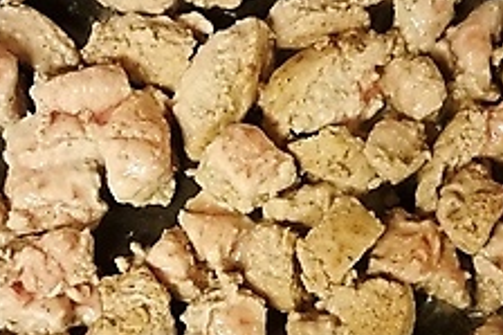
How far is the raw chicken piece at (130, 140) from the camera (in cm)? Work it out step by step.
Edge pixels: (135, 89), (153, 205)
Actual span ≈ 3.9 cm
Span in the image = √((153 - 135)² + (205 - 89)²) = 117 px
Focal length ≈ 900 px
Depth = focal length × actual span / span in the image = 900 × 3.9 / 117 = 30.0 cm
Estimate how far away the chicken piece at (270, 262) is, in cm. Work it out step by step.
Edge pixels: (279, 224), (279, 311)
Actual span ≈ 2.8 cm
Span in the image = 311 - 224 = 87 px
Depth = focal length × actual span / span in the image = 900 × 2.8 / 87 = 29.0 cm
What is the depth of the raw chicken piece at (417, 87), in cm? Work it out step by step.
Edge pixels: (414, 53), (414, 120)
Actual span ≈ 2.3 cm
Span in the image = 120 - 53 = 67 px
Depth = focal length × actual span / span in the image = 900 × 2.3 / 67 = 30.9 cm
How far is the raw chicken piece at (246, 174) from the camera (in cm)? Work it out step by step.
Edge pixels: (221, 130), (288, 188)
Actual span ≈ 3.0 cm
Span in the image = √((288 - 221)² + (188 - 130)²) = 89 px
Depth = focal length × actual span / span in the image = 900 × 3.0 / 89 = 30.3 cm
